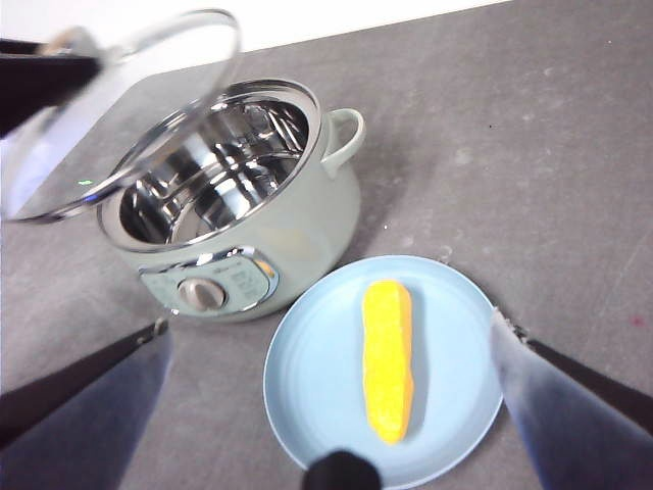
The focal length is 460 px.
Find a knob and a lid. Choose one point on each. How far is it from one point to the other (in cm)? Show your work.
Knob: at (200, 293), depth ≈ 39.0 cm
Lid: at (200, 38), depth ≈ 93.0 cm
Gap in the image plane ≈ 48.2 cm
Depth gap = 93.0 - 39.0 = 54.0 cm
Total distance = √(gap in the image plane² + depth gap²) = √(48.2² + 54.0²) = 72.4 cm
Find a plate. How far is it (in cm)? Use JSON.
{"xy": [313, 361], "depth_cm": 41.2}
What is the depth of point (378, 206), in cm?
51.7
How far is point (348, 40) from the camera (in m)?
0.80
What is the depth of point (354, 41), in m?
0.79
